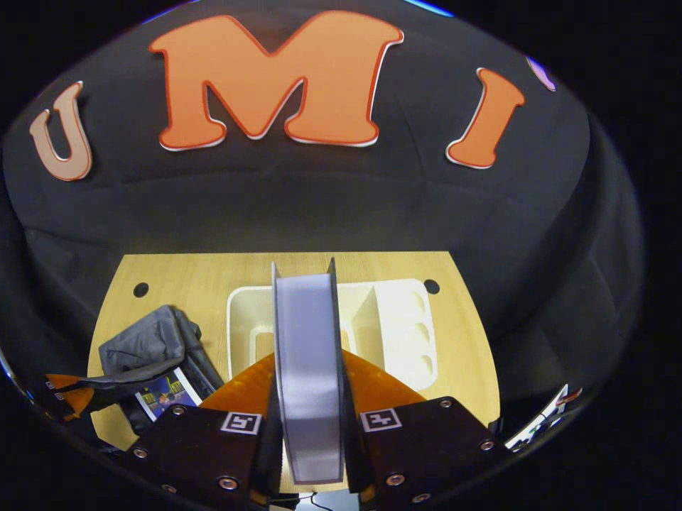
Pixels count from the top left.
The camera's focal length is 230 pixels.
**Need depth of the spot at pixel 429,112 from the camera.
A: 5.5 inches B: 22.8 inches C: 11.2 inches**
C

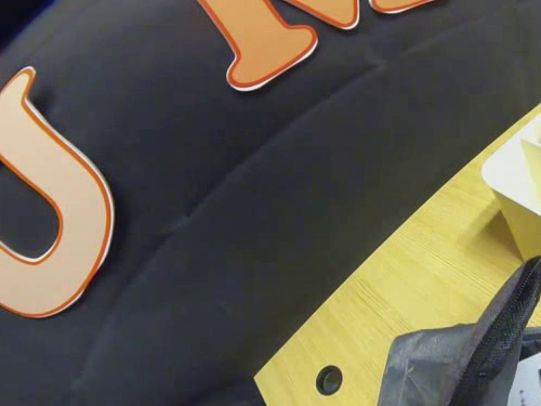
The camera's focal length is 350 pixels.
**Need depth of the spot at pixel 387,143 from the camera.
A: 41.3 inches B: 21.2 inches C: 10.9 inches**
B

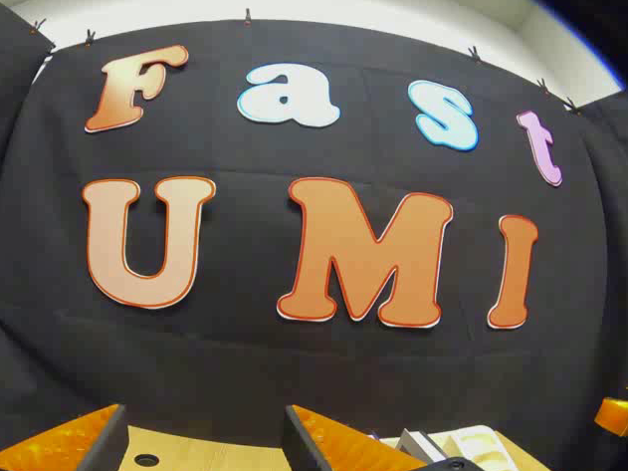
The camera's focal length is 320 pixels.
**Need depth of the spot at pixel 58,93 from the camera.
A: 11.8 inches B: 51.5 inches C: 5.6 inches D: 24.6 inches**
D

